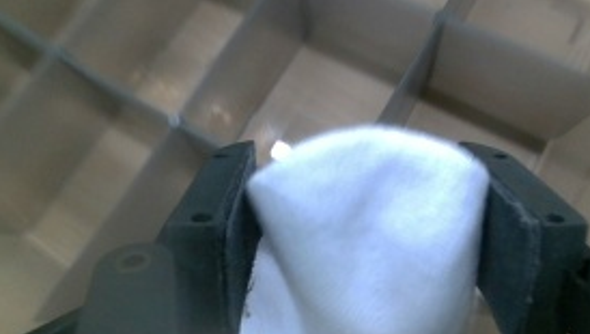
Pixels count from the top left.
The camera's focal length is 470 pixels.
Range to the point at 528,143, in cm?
17.9 centimeters

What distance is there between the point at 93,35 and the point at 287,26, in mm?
76 millimeters

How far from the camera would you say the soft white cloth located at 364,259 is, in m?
0.087 meters

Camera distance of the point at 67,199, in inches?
8.2 inches

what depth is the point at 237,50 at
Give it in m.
0.166 meters

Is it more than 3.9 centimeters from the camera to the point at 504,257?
yes

